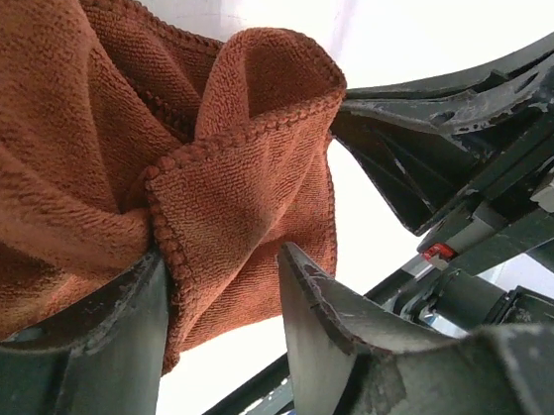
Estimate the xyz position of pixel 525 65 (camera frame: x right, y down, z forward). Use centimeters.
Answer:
(8.4, -4.9, 15.4)

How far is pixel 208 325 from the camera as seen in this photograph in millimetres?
198

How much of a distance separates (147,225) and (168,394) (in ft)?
0.552

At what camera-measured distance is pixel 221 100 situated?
0.474 feet

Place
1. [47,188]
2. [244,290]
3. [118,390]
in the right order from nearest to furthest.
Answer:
[118,390]
[47,188]
[244,290]

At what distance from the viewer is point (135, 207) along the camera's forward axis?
13.2cm

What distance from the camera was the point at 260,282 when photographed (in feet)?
0.714

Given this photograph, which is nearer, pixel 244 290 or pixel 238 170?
pixel 238 170

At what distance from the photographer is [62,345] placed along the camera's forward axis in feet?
0.195

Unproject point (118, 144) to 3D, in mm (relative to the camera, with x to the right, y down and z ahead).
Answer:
(-52, -21, 133)

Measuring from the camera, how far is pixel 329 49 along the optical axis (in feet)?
0.704

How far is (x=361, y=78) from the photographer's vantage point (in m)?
0.246

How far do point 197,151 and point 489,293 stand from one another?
0.457 meters

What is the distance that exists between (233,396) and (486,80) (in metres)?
0.261

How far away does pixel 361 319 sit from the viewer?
82mm

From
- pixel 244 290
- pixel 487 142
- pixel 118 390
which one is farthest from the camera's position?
pixel 244 290

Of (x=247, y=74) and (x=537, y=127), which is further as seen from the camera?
(x=247, y=74)

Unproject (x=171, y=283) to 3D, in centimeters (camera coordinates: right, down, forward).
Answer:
(-3.4, 2.4, 13.3)

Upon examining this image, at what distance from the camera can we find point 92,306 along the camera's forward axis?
3.32 inches

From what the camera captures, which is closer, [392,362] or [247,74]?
[392,362]

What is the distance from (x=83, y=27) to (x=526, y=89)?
0.417ft

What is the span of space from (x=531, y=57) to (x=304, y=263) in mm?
108

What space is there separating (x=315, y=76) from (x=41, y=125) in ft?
0.327
